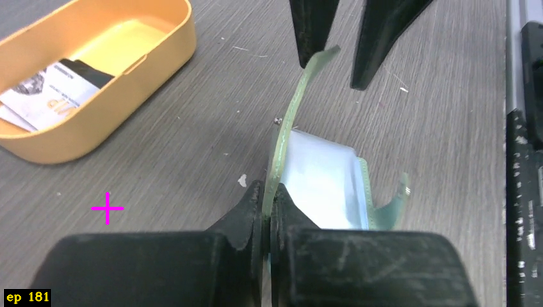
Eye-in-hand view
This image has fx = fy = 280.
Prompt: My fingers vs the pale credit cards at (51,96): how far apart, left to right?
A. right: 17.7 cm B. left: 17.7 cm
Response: B.

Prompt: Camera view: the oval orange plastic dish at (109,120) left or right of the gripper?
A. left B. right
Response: A.

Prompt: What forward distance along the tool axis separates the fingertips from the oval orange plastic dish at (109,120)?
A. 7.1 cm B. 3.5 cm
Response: A.

